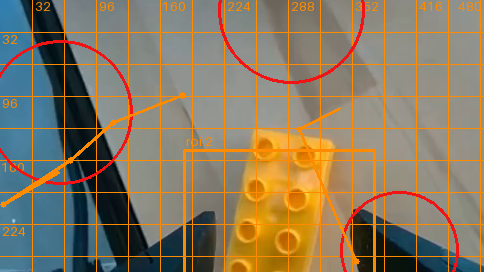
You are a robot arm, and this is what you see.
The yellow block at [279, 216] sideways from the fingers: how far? left 0.2 centimeters
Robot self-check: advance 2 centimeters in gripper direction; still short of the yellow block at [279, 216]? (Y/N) N
